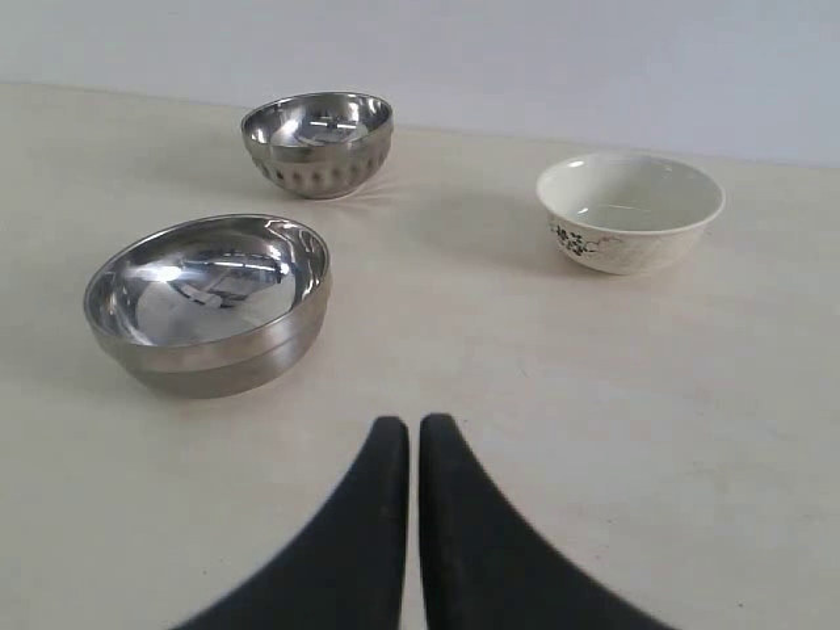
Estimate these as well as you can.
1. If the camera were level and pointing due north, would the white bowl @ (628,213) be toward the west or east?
east
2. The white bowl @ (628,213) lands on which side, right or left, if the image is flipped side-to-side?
left
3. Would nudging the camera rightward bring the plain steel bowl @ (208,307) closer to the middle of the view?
no
